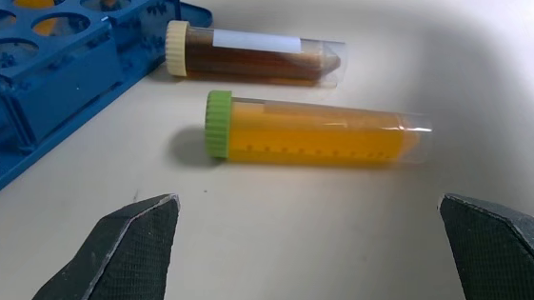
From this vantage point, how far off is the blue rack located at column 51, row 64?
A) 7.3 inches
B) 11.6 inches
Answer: A) 7.3 inches
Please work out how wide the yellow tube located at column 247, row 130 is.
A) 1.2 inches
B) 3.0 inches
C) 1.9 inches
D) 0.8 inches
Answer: A) 1.2 inches
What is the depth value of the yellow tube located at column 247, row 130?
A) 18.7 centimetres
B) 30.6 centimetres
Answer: A) 18.7 centimetres
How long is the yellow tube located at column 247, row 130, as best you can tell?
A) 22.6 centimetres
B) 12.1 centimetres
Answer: B) 12.1 centimetres
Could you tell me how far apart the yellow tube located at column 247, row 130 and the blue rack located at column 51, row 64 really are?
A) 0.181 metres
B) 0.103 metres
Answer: B) 0.103 metres
